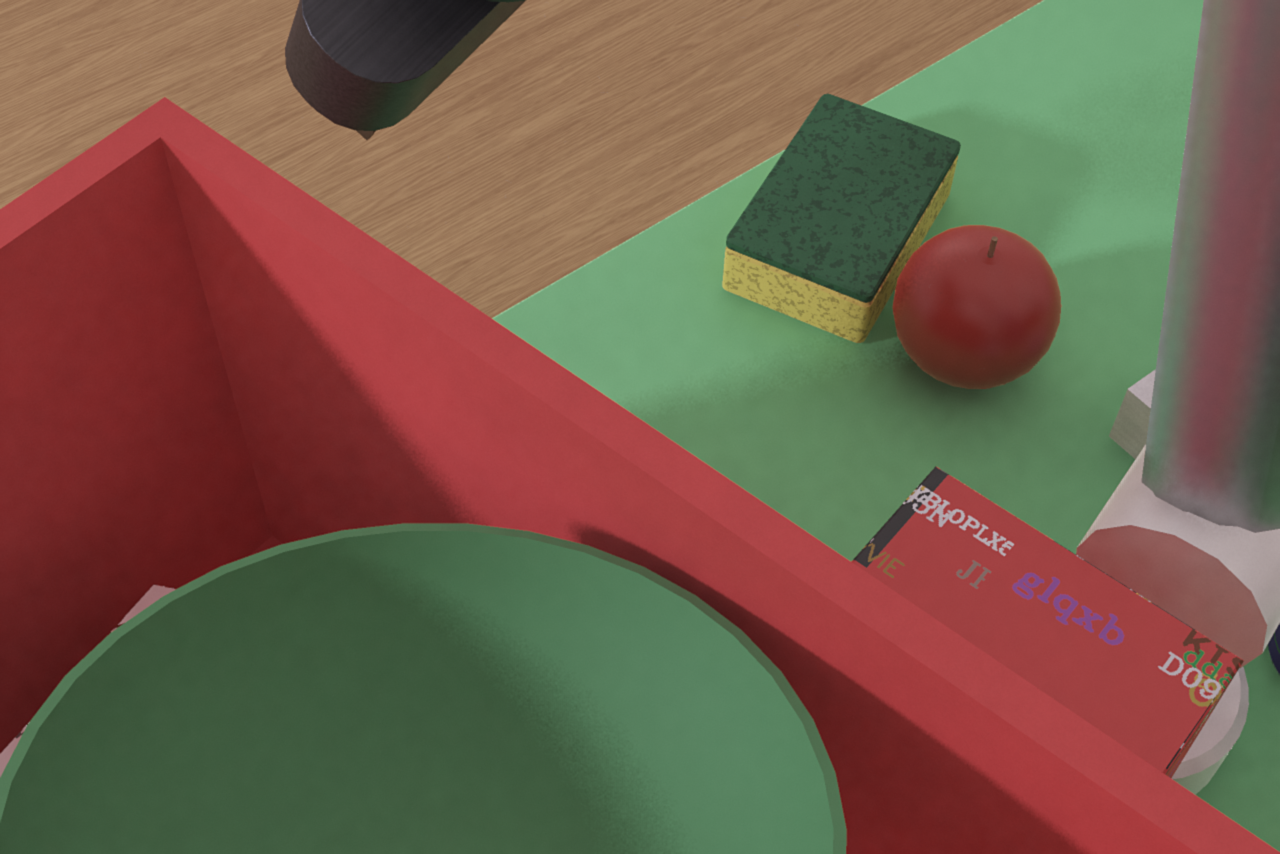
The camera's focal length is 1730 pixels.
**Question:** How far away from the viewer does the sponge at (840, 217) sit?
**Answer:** around 0.752 m

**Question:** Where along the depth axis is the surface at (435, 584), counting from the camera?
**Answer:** around 0.473 m

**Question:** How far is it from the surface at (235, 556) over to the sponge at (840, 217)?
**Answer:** around 0.293 m

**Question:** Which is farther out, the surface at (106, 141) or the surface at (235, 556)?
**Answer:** the surface at (235, 556)

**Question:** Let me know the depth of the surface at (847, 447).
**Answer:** around 0.721 m

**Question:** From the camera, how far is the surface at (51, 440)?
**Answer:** around 0.547 m

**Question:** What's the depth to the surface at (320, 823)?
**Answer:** around 0.448 m

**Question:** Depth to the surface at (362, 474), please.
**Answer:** around 0.578 m

